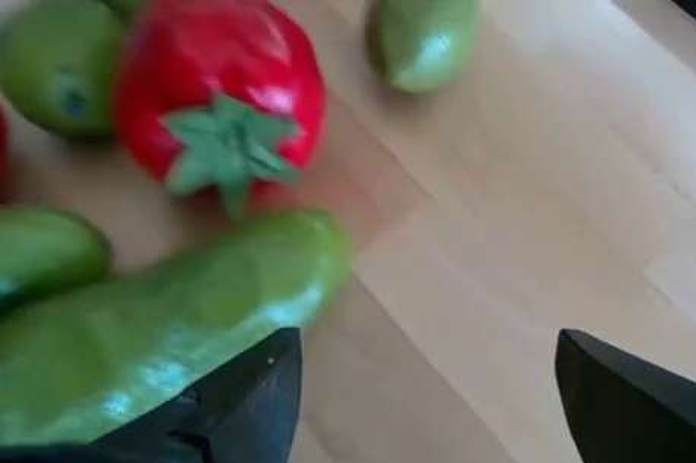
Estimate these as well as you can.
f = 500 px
hey which is nearer the gripper tips, the green fruit at pixel (421, 31) or the cucumber at pixel (101, 351)? Tell me briefly. Answer: The nearer one: the cucumber.
Quick check: fingertips to the red tomato at pixel (222, 85), along the approach axis, how far? Answer in a sentence. Answer: That'd be 6.4cm.
you need to point at the red tomato at pixel (222, 85) - up or down in your camera picture? Answer in a sentence. Answer: Nudge it up.
In this wrist-cam shot, is the red tomato at pixel (222, 85) on the left or the right side of the fingers? Tell me briefly. Answer: My answer: left.
